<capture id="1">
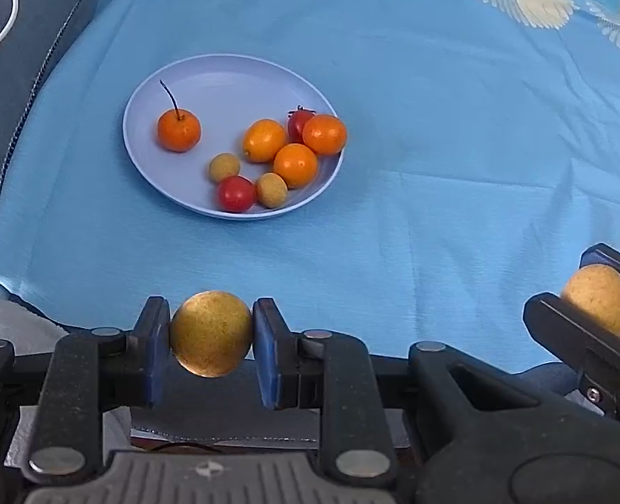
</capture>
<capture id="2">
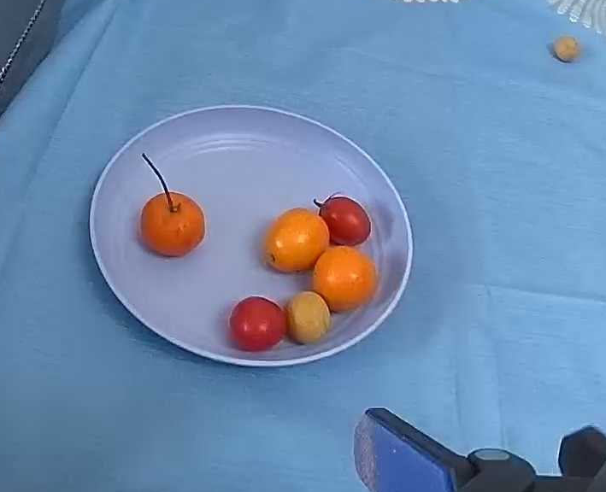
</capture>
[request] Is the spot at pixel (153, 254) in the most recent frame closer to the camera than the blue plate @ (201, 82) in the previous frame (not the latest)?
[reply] Yes.
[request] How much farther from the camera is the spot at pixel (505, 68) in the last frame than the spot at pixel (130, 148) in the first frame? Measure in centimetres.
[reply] 15.1 centimeters.
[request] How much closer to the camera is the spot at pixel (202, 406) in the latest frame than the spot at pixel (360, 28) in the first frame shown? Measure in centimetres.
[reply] 26.2 centimeters.
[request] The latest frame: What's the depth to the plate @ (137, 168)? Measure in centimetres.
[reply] Approximately 38.8 centimeters.
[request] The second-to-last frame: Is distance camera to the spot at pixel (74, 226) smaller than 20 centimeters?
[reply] No.
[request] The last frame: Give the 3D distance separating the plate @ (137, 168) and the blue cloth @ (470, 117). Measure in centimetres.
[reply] Approximately 27.3 centimeters.
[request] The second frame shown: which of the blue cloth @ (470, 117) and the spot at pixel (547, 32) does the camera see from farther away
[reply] The spot at pixel (547, 32).
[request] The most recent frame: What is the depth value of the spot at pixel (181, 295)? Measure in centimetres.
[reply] Approximately 35.4 centimeters.
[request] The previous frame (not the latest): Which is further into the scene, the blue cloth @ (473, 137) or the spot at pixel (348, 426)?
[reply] The blue cloth @ (473, 137).
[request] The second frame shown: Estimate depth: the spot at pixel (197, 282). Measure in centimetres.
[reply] Approximately 36.1 centimeters.
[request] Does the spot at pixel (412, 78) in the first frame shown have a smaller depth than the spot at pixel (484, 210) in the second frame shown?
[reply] No.
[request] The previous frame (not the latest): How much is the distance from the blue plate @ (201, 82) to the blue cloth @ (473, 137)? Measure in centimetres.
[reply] Approximately 28.6 centimeters.
